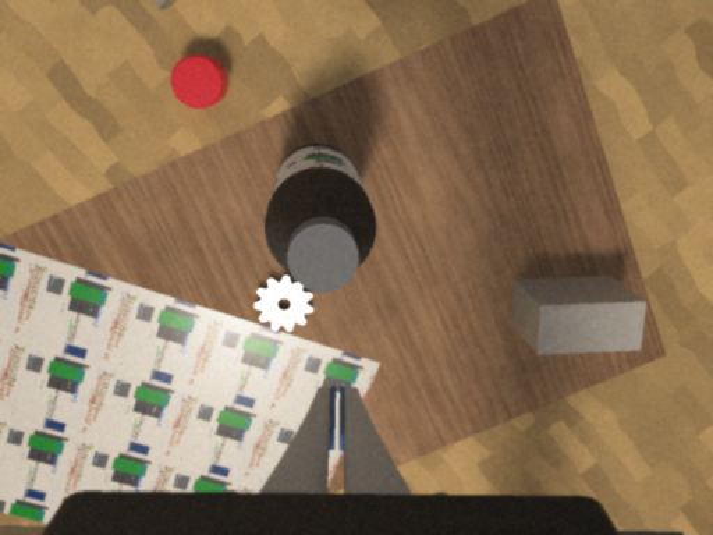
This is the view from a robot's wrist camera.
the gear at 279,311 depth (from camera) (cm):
46
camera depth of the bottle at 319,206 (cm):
30
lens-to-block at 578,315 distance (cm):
43
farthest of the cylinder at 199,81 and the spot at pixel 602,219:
spot at pixel 602,219
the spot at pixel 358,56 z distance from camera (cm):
42
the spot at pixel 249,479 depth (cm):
51
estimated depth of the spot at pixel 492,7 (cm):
42
